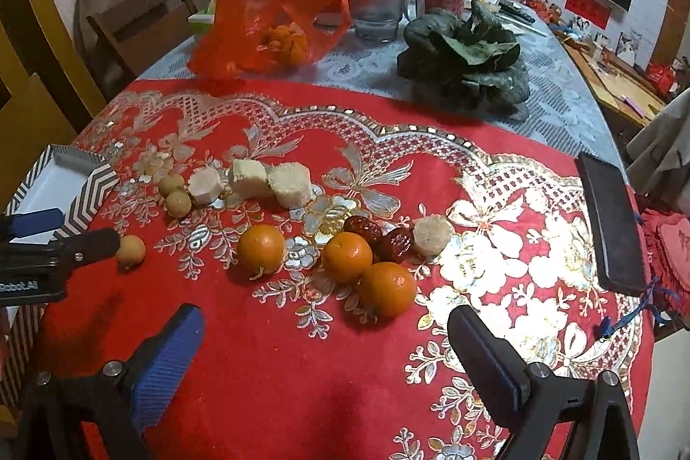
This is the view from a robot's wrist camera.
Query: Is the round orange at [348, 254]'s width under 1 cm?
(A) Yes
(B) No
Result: B
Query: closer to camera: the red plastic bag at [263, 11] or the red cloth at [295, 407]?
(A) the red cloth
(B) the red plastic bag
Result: A
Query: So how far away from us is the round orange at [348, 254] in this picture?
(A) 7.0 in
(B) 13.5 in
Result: A
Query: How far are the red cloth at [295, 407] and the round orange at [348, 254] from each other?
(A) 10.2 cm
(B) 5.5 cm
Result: A
